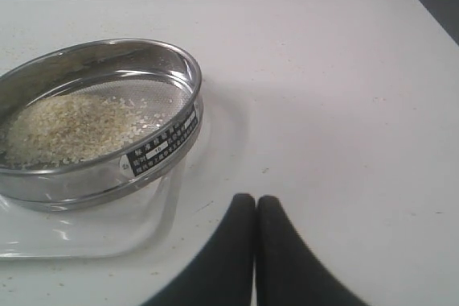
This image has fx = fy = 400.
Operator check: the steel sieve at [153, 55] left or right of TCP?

Left

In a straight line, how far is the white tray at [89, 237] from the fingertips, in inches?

9.1in

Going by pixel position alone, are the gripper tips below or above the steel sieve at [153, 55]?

Below

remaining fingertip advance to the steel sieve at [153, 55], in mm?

335mm

